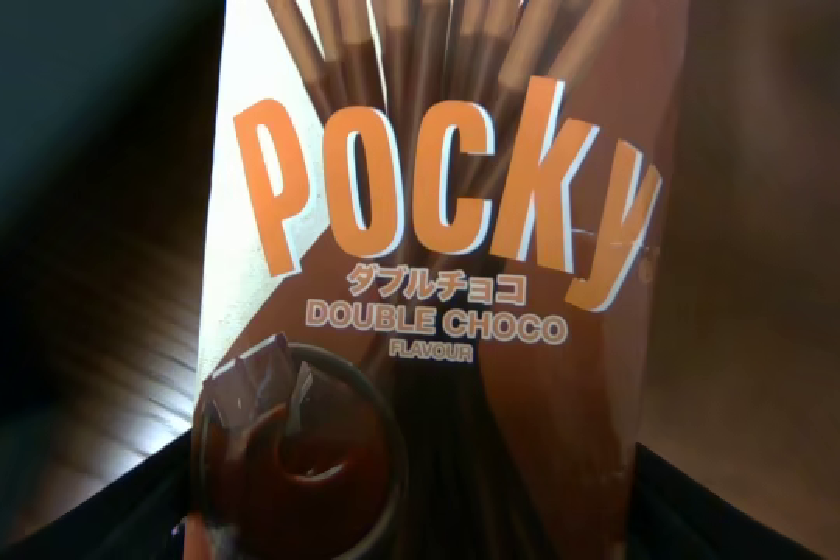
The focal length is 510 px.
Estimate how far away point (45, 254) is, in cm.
15.5
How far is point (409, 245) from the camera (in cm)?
7.1
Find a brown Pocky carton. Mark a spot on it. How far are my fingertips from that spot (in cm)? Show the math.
Where the fingertips would meet: pixel (392, 463), depth ~ 9.5 cm
Brown Pocky carton: pixel (445, 131), depth ~ 7.0 cm
Ahead = object depth - fingertip depth = 7.0 - 9.5 = -2.5 cm
Right of the fingertips ~ 0.7 cm
Down from the fingertips ~ -5.5 cm
Total distance = sqrt(ahead**2 + right**2 + down**2) = sqrt((-2.5)**2 + 0.7**2 + (-5.5)**2) = 6.1 cm
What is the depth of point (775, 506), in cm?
14.0
